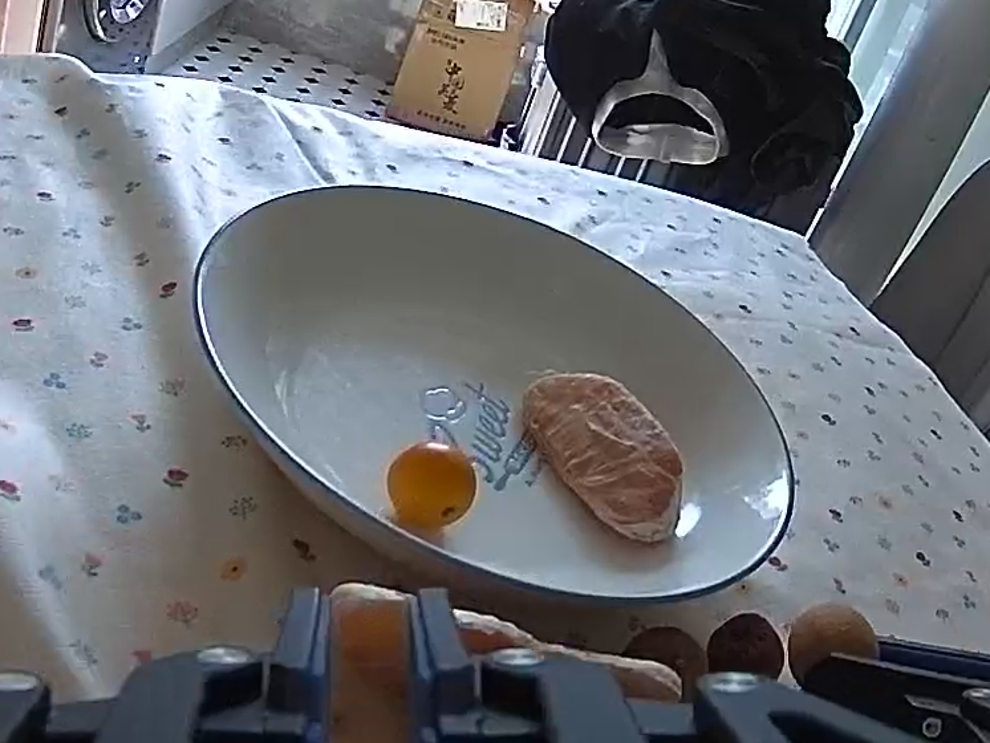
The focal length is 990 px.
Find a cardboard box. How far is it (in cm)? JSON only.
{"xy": [466, 45], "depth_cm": 245.5}
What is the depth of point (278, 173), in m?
0.458
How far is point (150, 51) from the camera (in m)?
2.191
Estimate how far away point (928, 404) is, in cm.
48.7
